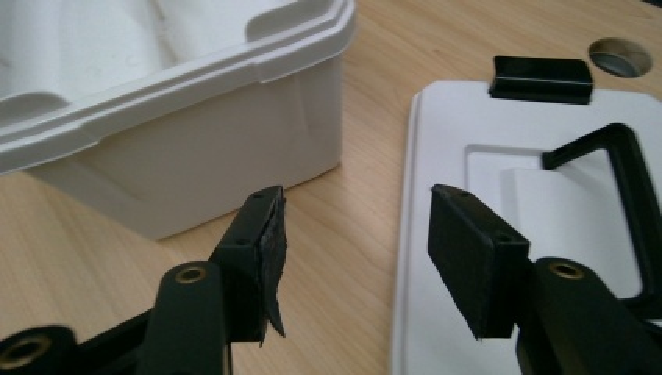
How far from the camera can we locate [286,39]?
13.8 centimetres

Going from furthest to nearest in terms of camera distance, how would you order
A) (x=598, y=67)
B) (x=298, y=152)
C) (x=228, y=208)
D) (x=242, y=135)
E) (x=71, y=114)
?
(x=598, y=67), (x=228, y=208), (x=298, y=152), (x=242, y=135), (x=71, y=114)

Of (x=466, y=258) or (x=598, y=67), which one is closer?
(x=466, y=258)

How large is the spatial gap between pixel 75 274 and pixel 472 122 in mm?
299

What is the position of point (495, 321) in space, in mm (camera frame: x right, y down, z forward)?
(36, 29, 73)

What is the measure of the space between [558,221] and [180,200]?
23.1cm

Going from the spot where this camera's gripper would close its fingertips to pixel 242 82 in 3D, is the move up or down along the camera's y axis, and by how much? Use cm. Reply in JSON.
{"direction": "up", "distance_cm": 5.1}

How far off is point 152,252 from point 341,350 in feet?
0.480

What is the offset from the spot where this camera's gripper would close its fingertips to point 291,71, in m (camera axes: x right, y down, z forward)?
(-0.026, -0.057, 0.035)

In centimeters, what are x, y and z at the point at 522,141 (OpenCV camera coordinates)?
(13.2, -3.1, 23.2)

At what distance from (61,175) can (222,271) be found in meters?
0.131

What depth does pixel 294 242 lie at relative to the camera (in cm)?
23.5

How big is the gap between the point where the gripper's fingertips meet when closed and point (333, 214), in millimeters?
131

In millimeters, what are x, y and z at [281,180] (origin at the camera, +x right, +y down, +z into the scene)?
(-34, -5, 236)

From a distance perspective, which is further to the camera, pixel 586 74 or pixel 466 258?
pixel 586 74

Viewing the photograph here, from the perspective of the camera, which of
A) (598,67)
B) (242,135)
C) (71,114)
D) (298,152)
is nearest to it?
(71,114)

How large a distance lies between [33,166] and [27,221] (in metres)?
0.166

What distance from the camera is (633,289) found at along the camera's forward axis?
188 millimetres

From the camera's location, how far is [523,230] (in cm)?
20.4

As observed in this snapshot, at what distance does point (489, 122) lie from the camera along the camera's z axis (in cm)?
24.1

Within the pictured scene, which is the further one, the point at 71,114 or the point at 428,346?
the point at 428,346

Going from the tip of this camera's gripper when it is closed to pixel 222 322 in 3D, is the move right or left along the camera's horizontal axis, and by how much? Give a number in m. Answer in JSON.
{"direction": "left", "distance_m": 0.026}

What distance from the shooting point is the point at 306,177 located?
248 millimetres

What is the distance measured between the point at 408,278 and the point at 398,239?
3.7cm

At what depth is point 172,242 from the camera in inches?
9.46

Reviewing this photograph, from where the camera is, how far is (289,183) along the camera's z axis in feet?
0.804

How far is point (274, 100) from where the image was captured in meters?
0.168
